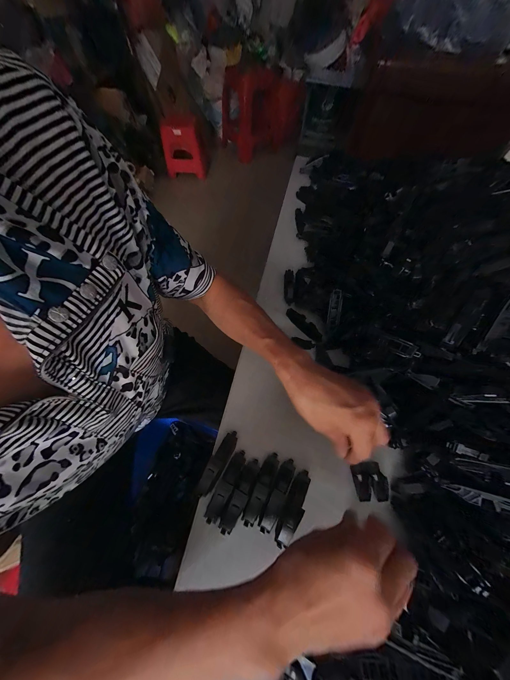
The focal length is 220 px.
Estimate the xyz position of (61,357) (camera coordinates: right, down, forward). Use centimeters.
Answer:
(-15.6, 1.4, 17.7)

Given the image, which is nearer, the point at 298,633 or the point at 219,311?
the point at 298,633

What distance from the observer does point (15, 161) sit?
13.3 cm

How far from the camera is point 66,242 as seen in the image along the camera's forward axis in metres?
0.155

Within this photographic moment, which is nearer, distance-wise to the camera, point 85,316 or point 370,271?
point 85,316

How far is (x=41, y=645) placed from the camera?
0.168 m

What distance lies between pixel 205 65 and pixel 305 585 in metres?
2.753

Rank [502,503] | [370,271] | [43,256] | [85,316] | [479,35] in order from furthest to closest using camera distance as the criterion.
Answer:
1. [479,35]
2. [370,271]
3. [502,503]
4. [85,316]
5. [43,256]

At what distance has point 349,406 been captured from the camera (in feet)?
0.692

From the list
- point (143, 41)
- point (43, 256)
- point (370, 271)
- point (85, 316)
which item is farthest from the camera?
point (143, 41)

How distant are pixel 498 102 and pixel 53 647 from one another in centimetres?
116.4

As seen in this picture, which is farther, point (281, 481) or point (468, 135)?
point (468, 135)

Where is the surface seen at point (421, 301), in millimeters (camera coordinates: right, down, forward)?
(216, -50, 284)

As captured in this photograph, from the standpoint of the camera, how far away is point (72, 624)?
181 mm

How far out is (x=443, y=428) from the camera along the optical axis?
0.865ft

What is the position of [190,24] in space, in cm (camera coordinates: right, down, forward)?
(-45.3, -223.0, 155.0)

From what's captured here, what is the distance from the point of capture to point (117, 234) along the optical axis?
192 millimetres

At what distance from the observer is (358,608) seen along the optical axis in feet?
0.513

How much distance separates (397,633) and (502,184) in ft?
2.038

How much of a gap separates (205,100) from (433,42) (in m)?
1.939

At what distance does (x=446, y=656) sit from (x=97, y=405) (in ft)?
1.268

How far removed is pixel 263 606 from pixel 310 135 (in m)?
2.202

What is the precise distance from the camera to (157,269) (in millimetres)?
246
